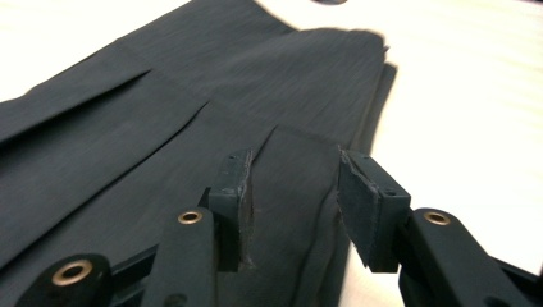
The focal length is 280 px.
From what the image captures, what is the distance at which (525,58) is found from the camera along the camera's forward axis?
253mm

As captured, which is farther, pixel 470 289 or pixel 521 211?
pixel 521 211

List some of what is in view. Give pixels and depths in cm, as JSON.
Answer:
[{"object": "dark pleated garment", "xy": [159, 128], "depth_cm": 19.4}, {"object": "pale wooden desk", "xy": [461, 96], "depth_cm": 22.4}]

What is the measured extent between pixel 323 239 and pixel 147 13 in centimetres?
27.6

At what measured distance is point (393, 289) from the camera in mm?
145

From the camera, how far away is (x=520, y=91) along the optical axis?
0.750 feet

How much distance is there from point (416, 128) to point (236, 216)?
0.179m

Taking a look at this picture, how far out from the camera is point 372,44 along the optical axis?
257mm

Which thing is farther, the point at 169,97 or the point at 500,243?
the point at 169,97

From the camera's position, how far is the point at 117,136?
7.47 inches

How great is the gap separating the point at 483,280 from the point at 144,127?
19.7cm

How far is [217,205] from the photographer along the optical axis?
72 mm

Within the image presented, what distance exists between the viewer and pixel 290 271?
13.4 centimetres

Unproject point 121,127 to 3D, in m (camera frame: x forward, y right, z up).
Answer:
(0.195, -0.105, 0.018)

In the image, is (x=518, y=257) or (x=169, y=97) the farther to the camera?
(x=169, y=97)

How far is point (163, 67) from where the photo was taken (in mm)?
229

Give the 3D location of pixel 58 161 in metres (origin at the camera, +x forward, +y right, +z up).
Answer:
(0.177, -0.136, -0.006)

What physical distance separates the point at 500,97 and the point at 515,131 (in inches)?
1.37
